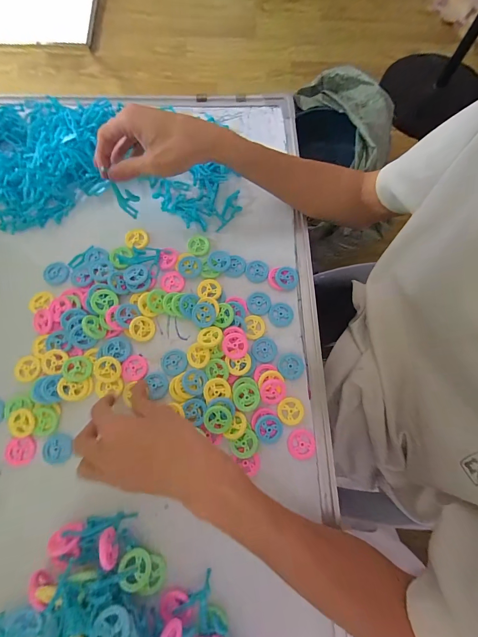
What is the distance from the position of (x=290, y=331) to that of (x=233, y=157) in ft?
0.67

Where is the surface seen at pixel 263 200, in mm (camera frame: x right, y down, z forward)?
(35, -168, 411)

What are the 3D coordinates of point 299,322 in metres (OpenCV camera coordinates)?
(0.074, 0.005, 0.356)

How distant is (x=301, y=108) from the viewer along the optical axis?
770 millimetres

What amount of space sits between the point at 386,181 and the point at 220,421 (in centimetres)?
34.1

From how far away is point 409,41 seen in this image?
121.1 cm

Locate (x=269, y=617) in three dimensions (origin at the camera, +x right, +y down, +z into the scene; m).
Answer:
(0.037, 0.365, 0.352)

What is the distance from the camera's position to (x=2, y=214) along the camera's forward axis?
1.236 ft

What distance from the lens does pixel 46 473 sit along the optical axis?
301mm

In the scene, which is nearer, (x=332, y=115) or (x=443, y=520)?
(x=443, y=520)

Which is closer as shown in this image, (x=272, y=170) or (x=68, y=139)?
(x=272, y=170)

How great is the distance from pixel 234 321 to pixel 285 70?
1306mm

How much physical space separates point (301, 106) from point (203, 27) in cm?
84.1

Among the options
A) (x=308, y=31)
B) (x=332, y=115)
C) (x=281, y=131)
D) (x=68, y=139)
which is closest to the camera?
(x=68, y=139)

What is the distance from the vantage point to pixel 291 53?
45.84 inches

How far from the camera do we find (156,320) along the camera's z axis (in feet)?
1.14

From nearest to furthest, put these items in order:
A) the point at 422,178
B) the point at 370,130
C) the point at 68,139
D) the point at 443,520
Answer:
the point at 443,520, the point at 422,178, the point at 68,139, the point at 370,130

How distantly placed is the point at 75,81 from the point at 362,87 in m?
1.08

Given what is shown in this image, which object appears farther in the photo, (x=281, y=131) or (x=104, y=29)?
(x=104, y=29)

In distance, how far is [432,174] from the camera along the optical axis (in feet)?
1.02

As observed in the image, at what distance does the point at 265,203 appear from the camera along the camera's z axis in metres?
0.41

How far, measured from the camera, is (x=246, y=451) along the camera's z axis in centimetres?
30.7

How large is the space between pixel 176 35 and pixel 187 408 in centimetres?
153.5
